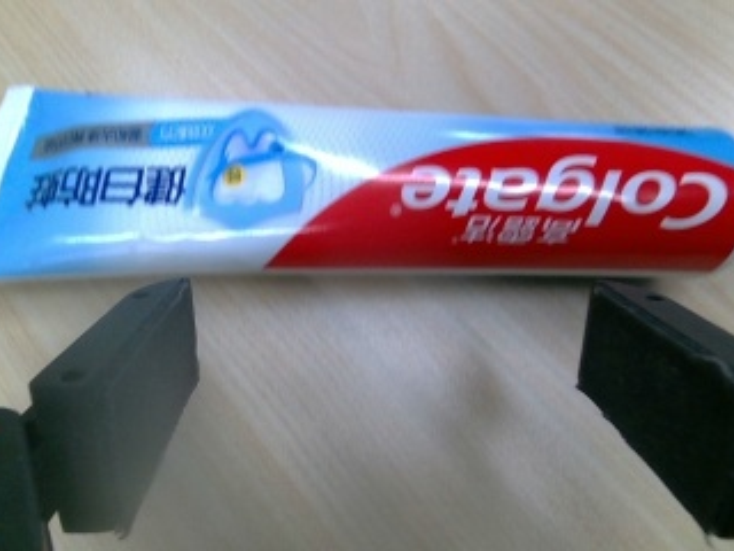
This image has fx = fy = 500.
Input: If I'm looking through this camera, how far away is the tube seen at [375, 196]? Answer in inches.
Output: about 4.5 inches
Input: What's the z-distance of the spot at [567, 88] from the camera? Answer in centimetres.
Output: about 16.4 centimetres
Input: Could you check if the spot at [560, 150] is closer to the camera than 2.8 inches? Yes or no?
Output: no
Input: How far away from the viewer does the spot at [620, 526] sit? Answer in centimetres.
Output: about 12.8 centimetres
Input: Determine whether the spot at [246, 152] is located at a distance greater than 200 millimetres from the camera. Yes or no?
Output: no
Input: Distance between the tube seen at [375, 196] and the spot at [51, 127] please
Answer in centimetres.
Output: about 8.9 centimetres
